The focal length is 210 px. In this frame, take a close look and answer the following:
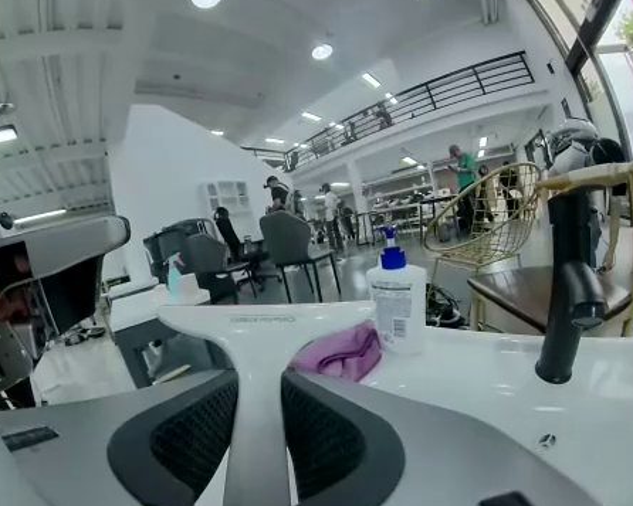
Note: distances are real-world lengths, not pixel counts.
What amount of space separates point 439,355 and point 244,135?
9.465m

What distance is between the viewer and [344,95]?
20.994 ft

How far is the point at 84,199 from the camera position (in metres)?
2.796

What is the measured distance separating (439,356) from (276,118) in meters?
8.836

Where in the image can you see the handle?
[246, 467]

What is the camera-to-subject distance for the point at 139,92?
3.784m

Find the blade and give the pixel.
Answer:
[267,318]

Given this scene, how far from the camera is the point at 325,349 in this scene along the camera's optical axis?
0.289 meters

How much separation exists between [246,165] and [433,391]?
468.9 cm

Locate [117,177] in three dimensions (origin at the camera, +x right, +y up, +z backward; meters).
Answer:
(-2.431, 1.005, -1.871)

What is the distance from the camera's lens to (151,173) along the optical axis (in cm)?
244.9

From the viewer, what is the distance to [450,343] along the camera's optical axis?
0.263 metres

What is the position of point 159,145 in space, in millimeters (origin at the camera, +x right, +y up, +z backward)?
(-2444, 1824, -2662)

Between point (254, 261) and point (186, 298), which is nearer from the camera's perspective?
point (186, 298)

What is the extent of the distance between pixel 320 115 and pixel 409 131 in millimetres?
3843

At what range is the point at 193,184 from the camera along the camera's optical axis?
3141 mm

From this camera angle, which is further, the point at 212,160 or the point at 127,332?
the point at 212,160

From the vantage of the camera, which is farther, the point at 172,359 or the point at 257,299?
the point at 257,299

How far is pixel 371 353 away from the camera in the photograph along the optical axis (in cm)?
27.3
